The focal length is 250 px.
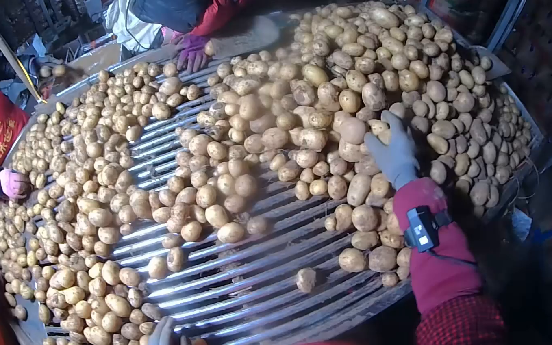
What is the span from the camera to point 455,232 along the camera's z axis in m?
0.308

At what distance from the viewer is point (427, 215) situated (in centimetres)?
33.9

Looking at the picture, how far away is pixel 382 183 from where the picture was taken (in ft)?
1.633

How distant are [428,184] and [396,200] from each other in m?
0.065

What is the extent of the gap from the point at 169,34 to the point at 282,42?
1.317ft

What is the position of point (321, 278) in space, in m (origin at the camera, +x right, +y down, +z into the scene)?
(0.095, 0.222, 0.483)

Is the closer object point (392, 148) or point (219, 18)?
point (392, 148)

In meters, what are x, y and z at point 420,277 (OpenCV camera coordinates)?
(0.220, 0.167, 0.314)

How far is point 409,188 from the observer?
374 millimetres

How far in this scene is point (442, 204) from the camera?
0.341 meters

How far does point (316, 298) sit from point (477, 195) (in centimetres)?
44.9

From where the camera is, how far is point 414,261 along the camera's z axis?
344 millimetres

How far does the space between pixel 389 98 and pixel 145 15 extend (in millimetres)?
756

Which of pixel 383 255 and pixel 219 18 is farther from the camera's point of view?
pixel 219 18

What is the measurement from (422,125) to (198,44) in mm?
743

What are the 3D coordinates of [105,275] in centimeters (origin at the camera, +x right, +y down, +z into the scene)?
(-37.9, 24.4, 43.4)

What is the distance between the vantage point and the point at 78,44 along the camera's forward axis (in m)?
1.548

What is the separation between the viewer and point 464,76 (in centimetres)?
54.1

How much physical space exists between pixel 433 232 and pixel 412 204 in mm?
63

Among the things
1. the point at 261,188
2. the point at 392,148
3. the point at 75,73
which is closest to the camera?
the point at 392,148

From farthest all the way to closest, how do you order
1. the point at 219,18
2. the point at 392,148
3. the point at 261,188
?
the point at 219,18 > the point at 261,188 > the point at 392,148

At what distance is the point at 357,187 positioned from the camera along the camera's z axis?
1.738 ft

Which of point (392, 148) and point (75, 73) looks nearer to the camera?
point (392, 148)
